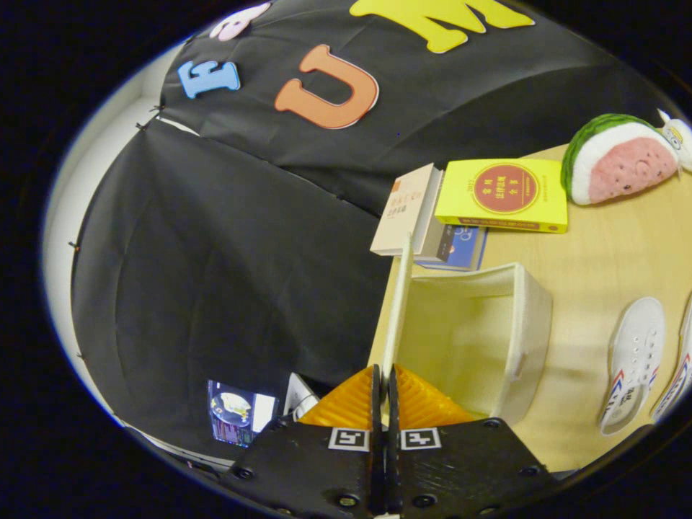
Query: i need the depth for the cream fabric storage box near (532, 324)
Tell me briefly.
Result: Somewhere near 19.2 cm.
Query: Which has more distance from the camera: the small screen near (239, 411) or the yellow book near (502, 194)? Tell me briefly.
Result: The small screen.
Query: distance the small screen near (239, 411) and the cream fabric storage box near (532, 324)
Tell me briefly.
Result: I get 96.1 cm.
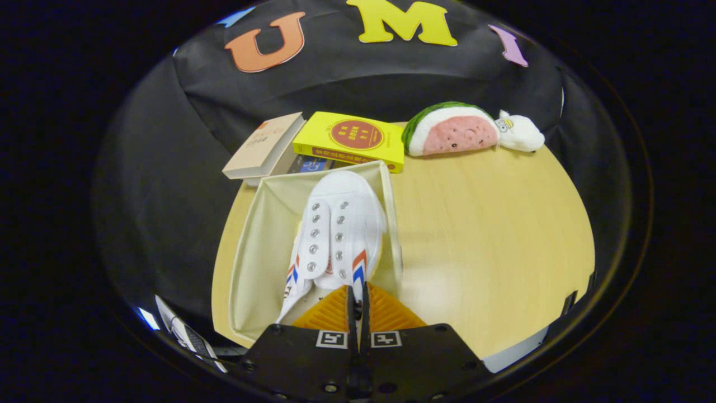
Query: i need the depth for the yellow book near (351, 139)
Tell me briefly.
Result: Somewhere near 30.6 cm.
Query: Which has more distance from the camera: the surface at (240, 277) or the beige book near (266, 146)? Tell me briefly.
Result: The beige book near (266, 146).
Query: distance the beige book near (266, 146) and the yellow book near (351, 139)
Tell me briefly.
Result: I get 15.9 cm.
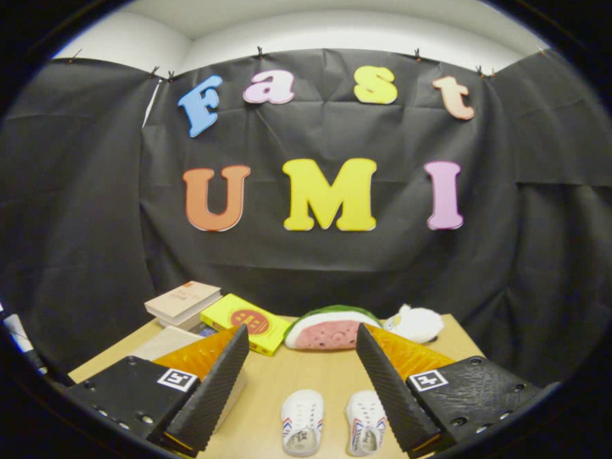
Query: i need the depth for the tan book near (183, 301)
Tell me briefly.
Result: Somewhere near 61.4 cm.
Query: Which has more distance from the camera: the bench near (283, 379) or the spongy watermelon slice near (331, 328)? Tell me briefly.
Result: The spongy watermelon slice.
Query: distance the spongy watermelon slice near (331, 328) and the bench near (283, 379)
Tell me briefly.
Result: I get 20.7 cm.
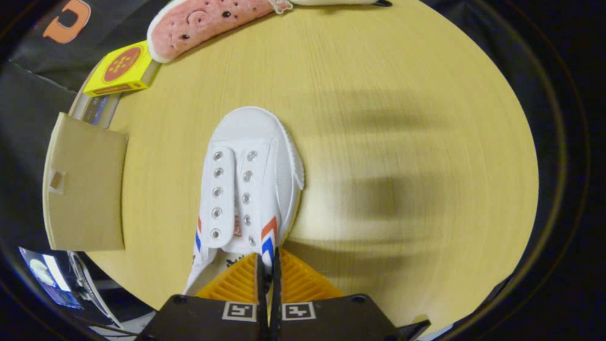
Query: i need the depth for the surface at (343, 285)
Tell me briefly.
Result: Somewhere near 14.0 cm.
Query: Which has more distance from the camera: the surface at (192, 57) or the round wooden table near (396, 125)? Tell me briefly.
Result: The surface at (192, 57).
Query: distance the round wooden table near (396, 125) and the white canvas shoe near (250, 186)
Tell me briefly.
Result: I get 14.2 cm.
